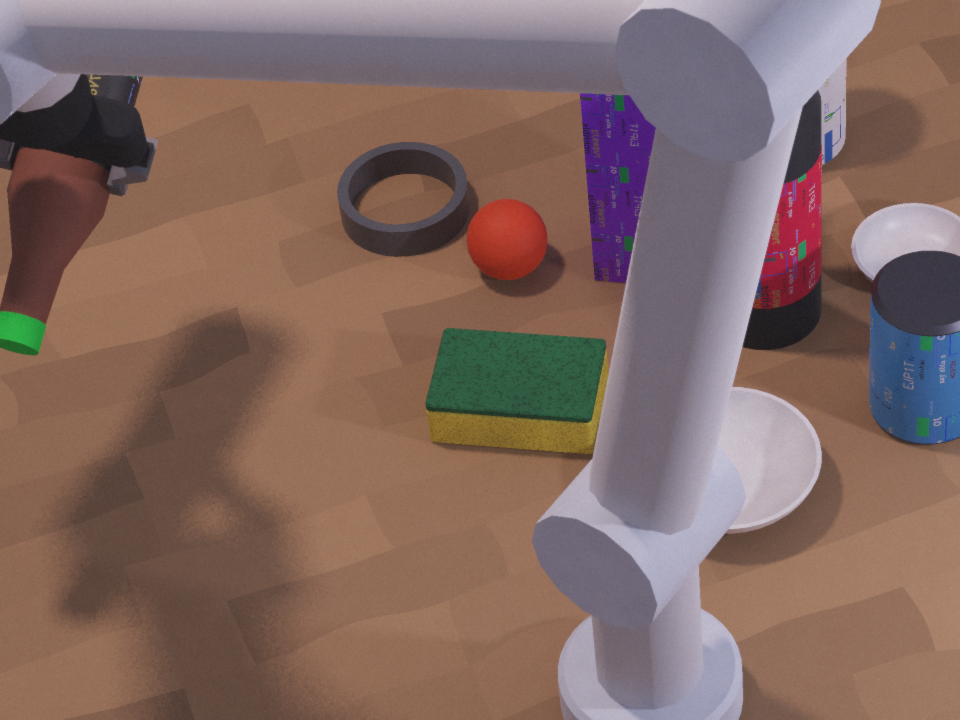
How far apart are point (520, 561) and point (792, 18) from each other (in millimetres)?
642

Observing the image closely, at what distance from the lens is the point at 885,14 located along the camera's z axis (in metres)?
2.165

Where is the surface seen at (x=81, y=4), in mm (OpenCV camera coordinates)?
(-198, -176, 1448)

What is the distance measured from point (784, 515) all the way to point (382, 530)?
25.7 cm

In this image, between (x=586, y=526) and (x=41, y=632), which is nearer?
(x=586, y=526)

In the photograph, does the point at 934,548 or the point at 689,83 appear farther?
the point at 934,548

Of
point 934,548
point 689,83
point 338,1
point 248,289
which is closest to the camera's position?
point 689,83

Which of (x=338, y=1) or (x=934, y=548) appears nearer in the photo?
(x=338, y=1)

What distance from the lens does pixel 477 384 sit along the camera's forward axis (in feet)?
6.215

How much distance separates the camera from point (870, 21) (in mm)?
1319

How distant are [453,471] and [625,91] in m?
0.601

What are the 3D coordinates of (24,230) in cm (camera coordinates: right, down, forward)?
(-27.1, -7.7, 173.6)

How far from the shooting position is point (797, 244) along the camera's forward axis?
1880 millimetres

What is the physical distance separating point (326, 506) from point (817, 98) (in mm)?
407

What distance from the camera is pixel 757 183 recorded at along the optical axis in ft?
4.439

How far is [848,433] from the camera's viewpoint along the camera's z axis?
1889mm

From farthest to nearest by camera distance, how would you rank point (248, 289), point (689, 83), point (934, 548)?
1. point (248, 289)
2. point (934, 548)
3. point (689, 83)

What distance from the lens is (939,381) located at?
5.996 ft

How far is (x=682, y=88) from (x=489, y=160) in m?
0.806

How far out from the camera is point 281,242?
6.737 ft

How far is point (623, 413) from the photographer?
59.68 inches

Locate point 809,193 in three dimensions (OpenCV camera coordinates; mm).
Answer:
(209, -106, 1857)

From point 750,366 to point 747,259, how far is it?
537 millimetres
